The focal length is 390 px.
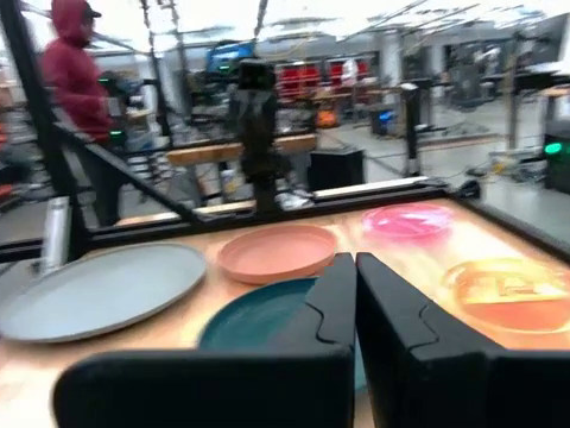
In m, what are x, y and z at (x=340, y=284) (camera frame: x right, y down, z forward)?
(0.012, 0.015, 0.083)

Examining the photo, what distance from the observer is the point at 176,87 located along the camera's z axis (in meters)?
2.319

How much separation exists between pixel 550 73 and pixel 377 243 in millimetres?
3760

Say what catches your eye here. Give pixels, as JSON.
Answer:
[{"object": "red hoodie", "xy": [71, 71]}]

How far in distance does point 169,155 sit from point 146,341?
67.24 inches

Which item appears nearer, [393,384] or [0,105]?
[393,384]

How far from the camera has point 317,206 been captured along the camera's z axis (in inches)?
30.14

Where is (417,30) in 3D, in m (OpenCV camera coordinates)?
(1.684, -2.327, 4.764)

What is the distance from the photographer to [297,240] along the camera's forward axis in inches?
25.93

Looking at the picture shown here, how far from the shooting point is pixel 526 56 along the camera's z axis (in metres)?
3.607

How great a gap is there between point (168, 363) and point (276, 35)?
5.273 meters

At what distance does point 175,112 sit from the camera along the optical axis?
223.1cm

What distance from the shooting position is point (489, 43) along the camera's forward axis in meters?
4.749

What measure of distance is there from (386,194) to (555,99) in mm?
3450

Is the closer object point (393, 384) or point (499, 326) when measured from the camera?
point (393, 384)

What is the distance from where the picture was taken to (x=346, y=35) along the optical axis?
479.9 centimetres

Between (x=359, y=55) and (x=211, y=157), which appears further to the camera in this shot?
(x=359, y=55)

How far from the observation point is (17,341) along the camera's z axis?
18.75 inches
